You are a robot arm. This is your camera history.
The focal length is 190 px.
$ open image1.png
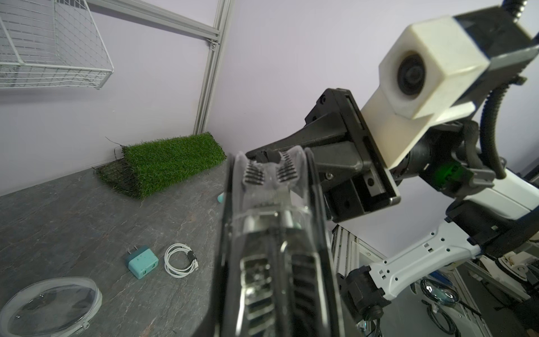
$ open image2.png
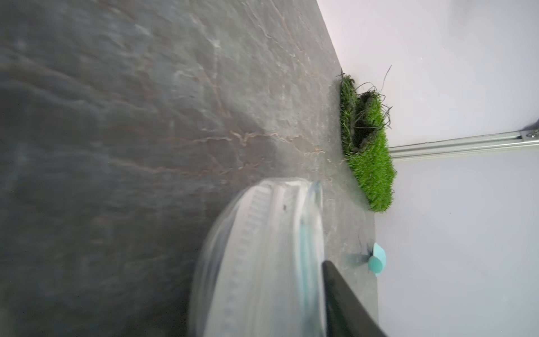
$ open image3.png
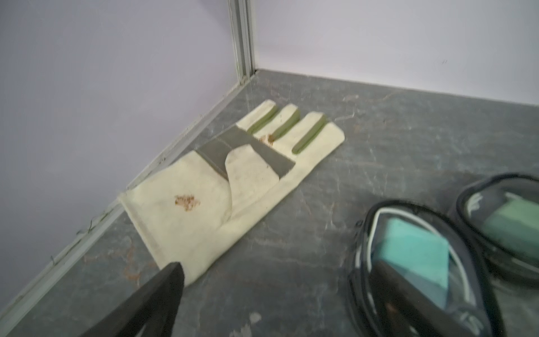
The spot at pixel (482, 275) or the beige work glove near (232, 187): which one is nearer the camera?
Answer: spot at pixel (482, 275)
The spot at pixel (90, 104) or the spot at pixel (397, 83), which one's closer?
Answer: spot at pixel (90, 104)
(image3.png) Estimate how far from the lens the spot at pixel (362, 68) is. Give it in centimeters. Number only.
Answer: 41.3
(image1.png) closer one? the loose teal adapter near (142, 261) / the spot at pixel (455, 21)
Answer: spot at pixel (455, 21)
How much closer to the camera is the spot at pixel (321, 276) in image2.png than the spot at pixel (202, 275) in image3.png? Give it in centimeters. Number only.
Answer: 7.2
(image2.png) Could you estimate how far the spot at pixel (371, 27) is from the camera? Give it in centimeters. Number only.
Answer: 31.5
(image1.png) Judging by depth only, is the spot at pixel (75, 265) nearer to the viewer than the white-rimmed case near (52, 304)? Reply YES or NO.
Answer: NO
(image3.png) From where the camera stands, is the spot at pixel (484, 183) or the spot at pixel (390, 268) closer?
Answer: spot at pixel (390, 268)
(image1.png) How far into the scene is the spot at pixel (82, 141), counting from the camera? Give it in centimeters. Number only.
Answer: 49.8
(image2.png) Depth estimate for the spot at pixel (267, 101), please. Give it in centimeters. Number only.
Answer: 14.8
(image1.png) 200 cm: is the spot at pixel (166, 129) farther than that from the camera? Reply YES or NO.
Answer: NO
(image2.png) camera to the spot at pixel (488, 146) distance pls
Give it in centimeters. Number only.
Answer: 52.0
